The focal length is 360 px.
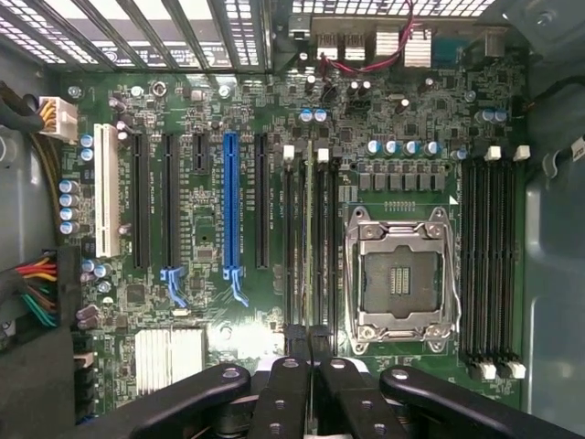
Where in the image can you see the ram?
(310, 237)

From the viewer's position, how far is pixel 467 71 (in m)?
0.25

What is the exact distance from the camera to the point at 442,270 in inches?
9.70

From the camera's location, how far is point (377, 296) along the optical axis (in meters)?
0.25

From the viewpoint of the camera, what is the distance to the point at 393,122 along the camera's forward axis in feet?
0.82

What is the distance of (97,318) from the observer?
9.65 inches

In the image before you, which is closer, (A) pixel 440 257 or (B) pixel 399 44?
(B) pixel 399 44

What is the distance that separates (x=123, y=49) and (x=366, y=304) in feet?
0.73

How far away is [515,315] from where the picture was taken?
25.5 cm

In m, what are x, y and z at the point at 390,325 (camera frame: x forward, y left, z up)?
(0.248, -0.068, -0.070)

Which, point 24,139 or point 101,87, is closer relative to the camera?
point 24,139

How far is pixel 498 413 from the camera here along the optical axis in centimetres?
8.2

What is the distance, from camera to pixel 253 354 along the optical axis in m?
0.25

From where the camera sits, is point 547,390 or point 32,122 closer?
point 32,122

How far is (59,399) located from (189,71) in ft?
0.72

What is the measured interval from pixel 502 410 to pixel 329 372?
0.04m

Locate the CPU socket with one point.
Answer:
(401, 274)

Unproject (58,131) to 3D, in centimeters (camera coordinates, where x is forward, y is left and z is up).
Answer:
(21.9, 14.4, 5.7)

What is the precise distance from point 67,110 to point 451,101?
256 mm
